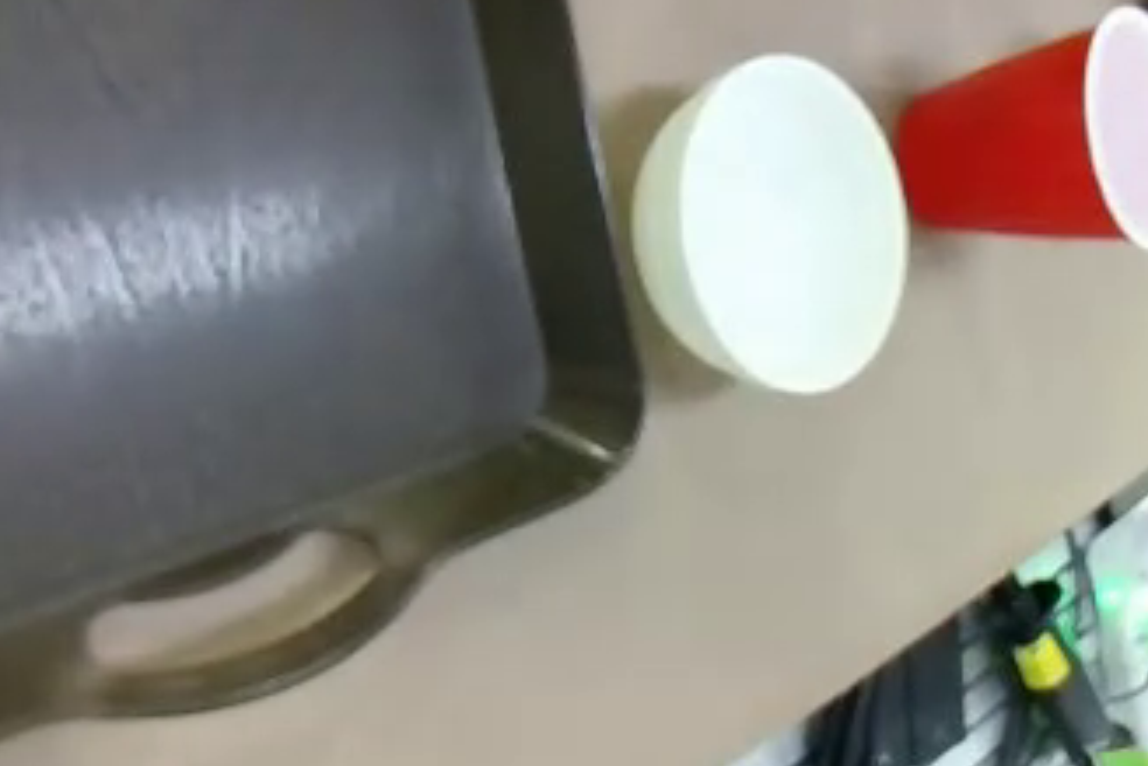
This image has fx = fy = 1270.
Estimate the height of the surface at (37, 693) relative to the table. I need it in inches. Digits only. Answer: 0.7
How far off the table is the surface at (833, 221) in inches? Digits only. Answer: 1.7
